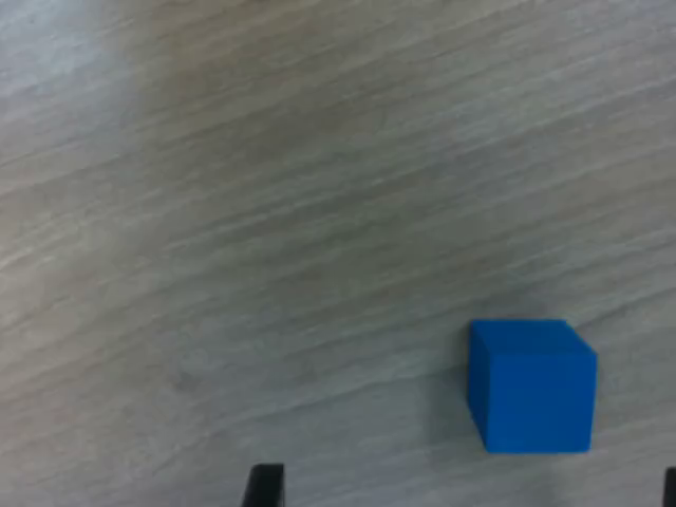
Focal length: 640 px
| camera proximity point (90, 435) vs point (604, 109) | Point (604, 109). |
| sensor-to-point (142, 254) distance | 17.7 cm. |
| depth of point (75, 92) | 16.8 cm. |
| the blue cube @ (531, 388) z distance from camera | 15.5 cm. |
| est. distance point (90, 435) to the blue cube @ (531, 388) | 12.6 cm. |
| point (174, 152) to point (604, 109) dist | 11.0 cm. |
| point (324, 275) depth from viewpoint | 17.7 cm. |
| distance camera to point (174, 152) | 17.0 cm. |
